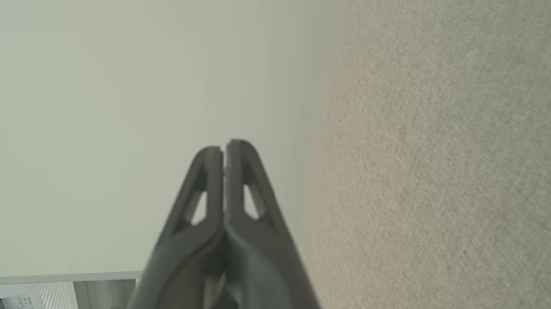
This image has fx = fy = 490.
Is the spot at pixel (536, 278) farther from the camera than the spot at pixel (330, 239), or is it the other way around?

The spot at pixel (330, 239)

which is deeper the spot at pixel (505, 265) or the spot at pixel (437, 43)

The spot at pixel (437, 43)

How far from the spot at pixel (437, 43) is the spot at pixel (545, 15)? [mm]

Approximately 63 mm

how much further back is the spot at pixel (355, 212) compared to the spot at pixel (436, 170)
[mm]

Approximately 114 mm

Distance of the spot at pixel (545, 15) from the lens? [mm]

Approximately 164 mm

